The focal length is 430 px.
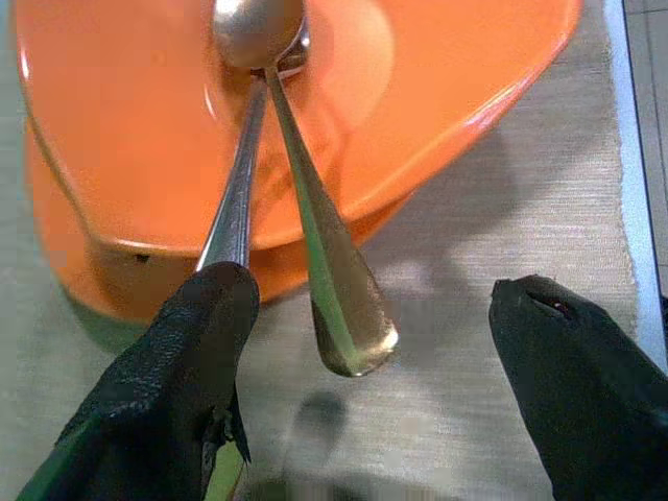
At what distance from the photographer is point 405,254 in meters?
0.18

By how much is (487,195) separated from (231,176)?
0.341 feet

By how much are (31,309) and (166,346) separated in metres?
0.22

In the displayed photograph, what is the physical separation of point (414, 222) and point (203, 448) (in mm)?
133

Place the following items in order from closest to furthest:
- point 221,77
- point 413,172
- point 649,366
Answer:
point 649,366 → point 413,172 → point 221,77

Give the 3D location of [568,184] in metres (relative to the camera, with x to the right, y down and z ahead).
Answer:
(0.092, -0.027, 0.169)

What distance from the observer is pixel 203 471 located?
0.07 meters

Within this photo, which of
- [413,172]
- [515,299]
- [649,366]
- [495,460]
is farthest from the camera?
[495,460]

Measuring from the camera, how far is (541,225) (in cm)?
17.0

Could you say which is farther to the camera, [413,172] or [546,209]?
[546,209]

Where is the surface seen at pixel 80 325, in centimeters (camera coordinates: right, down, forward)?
(-13.5, 3.9, 22.4)

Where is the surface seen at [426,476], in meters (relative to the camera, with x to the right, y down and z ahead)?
(0.035, 0.087, 0.164)

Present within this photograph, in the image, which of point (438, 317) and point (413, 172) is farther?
point (438, 317)

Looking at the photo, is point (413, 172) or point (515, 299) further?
point (413, 172)

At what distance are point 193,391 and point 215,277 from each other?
2.9 cm

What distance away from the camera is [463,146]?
0.11 metres

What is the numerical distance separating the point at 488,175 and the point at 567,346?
119 mm

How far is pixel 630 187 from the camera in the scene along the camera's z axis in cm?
16.2

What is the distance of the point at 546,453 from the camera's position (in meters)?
0.08

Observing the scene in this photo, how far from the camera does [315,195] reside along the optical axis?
12.0cm

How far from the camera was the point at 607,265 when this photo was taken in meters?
0.16

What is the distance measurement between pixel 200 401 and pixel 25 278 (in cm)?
22.7

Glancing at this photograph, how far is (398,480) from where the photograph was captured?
0.17m
